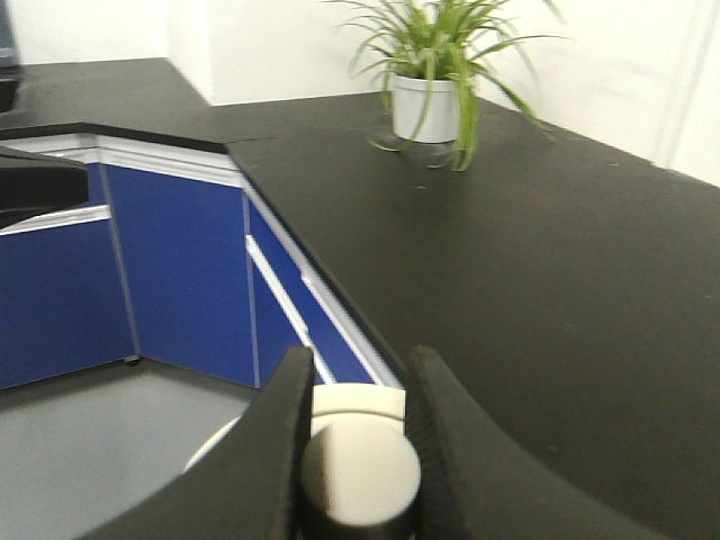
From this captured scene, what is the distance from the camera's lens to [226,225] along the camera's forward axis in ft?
4.073

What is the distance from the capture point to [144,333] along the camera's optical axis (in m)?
1.536

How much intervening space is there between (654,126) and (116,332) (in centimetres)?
138.2

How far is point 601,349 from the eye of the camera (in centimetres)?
58.3

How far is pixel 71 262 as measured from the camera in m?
1.375

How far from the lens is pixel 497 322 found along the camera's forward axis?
2.028 feet

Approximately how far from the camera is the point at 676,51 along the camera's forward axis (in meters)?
1.019

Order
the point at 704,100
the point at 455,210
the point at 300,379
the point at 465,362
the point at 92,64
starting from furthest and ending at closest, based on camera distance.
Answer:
the point at 92,64 → the point at 704,100 → the point at 455,210 → the point at 465,362 → the point at 300,379

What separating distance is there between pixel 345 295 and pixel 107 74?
1408 mm

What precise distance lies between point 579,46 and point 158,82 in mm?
1132

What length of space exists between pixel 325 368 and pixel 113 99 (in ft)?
3.316

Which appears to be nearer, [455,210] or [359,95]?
[455,210]

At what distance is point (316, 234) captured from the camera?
2.615ft

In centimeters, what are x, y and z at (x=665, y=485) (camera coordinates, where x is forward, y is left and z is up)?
(43.6, -23.6, -18.2)

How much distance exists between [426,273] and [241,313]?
755 millimetres

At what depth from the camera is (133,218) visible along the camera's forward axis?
133.3 centimetres

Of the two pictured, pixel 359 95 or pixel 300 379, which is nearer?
pixel 300 379

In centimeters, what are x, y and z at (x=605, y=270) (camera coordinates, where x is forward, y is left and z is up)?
(72.6, -31.7, -2.6)

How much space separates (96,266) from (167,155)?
39.4 centimetres

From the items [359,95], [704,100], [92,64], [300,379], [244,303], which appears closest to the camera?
[300,379]

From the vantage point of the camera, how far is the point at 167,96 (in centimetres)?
147.8

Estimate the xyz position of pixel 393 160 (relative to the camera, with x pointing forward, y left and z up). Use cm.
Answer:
(107.7, -6.3, 17.5)

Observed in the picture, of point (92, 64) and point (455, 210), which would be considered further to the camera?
point (92, 64)
